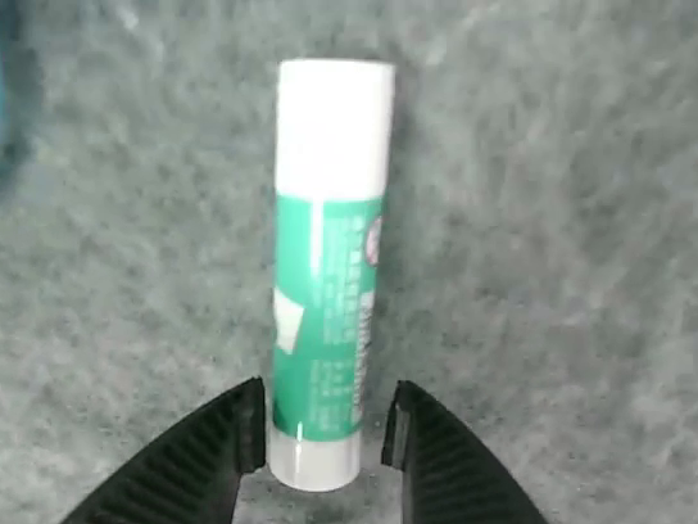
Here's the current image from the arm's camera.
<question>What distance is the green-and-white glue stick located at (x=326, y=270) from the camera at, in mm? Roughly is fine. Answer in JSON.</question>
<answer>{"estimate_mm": 101}</answer>
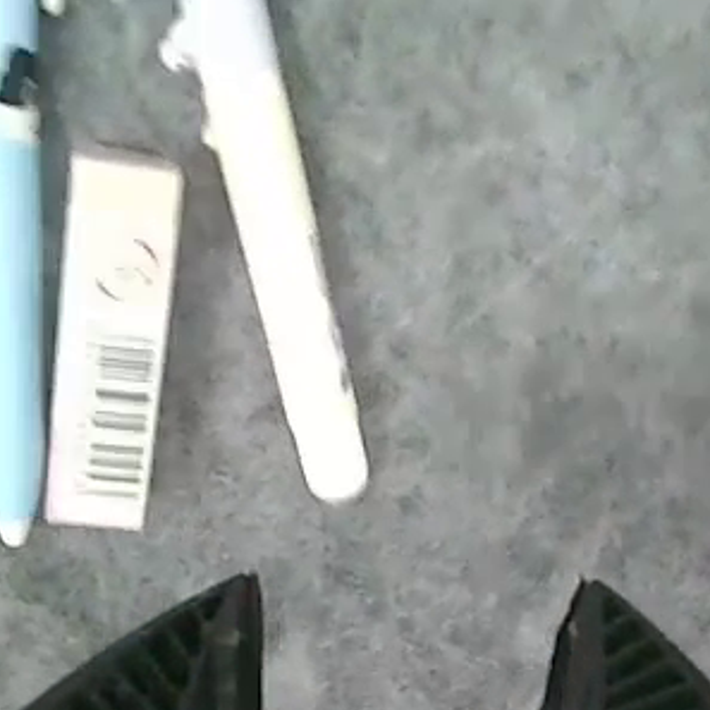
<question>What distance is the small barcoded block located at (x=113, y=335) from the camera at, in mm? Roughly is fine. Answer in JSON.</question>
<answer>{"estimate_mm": 168}</answer>
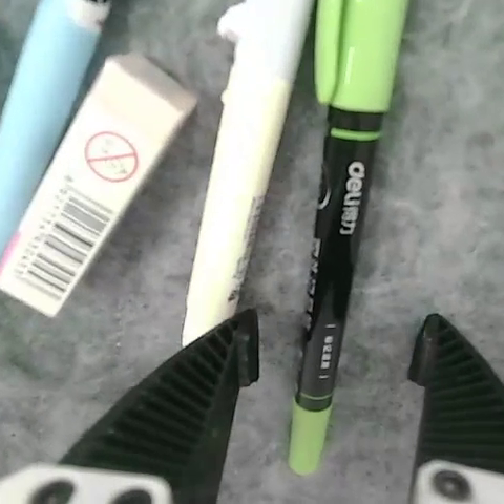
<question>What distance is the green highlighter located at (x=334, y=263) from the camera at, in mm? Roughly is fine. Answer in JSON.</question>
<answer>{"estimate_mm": 106}</answer>
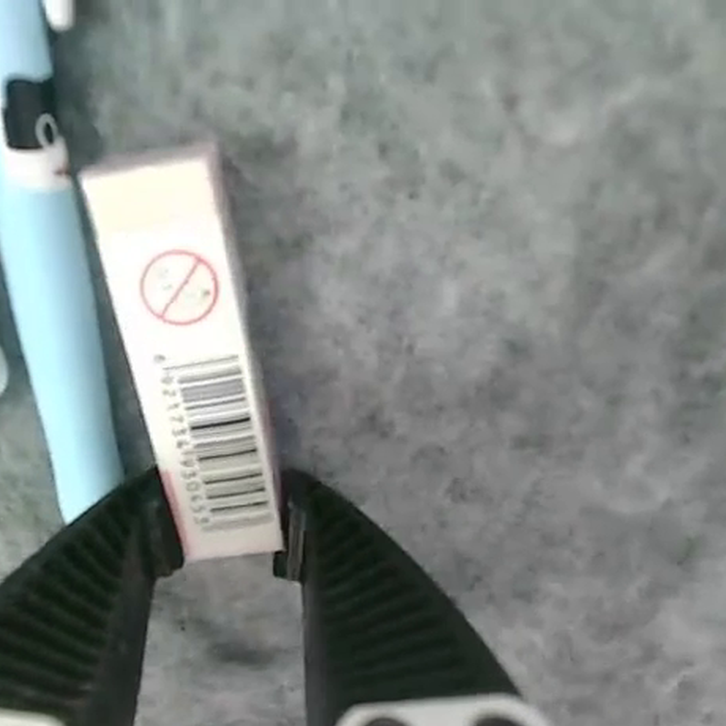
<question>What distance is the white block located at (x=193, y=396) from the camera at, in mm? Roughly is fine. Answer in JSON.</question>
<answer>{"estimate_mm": 99}</answer>
